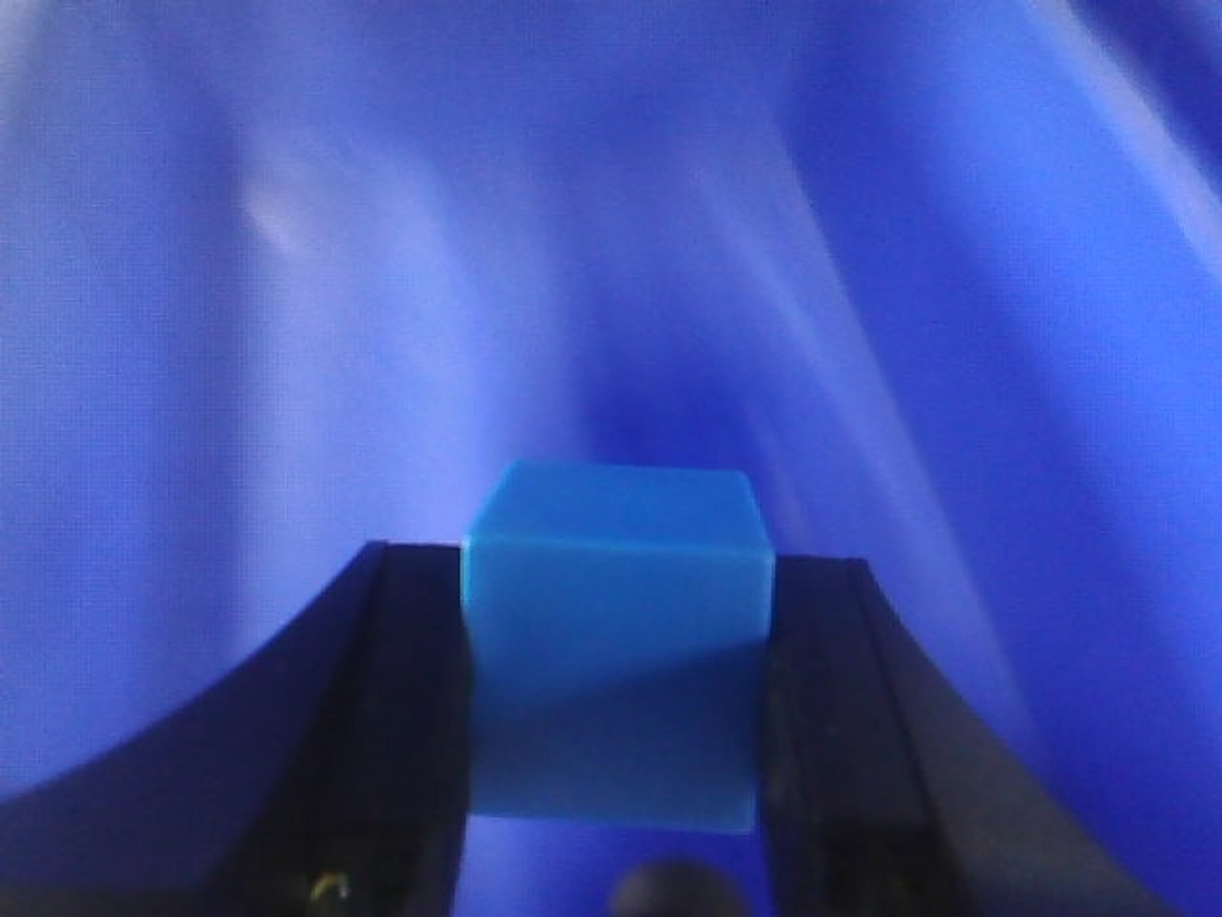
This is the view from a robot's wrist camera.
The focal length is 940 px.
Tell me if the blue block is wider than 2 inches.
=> no
